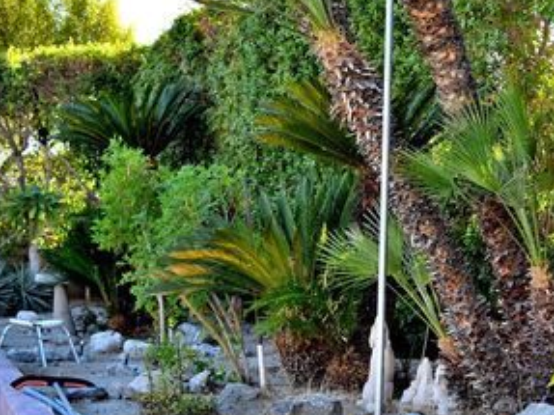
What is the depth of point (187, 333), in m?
12.062
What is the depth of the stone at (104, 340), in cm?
1161.7
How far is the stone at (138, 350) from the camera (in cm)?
1093.4
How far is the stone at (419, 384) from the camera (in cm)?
783.2
